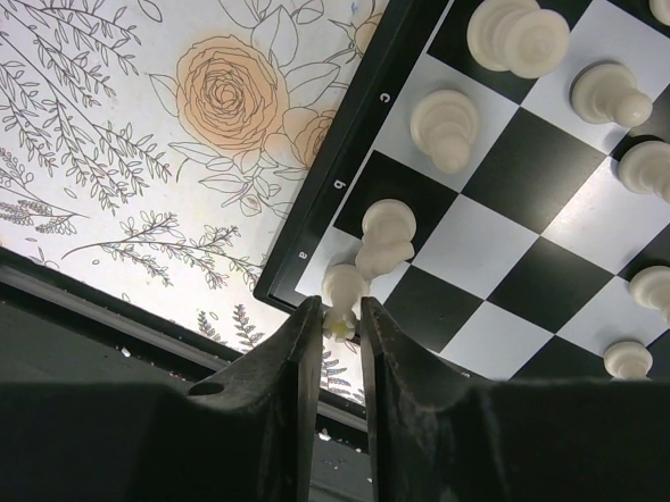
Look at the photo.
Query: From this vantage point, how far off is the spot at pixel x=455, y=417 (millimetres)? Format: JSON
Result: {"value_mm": 42}
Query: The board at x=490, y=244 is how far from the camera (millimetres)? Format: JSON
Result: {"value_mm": 152}
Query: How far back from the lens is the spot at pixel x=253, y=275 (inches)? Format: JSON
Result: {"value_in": 7.7}
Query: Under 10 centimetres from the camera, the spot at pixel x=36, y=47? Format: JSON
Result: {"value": false}
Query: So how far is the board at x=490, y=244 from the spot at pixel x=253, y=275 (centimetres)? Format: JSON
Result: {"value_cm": 9.9}
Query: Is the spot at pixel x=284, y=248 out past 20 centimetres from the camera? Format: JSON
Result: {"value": false}
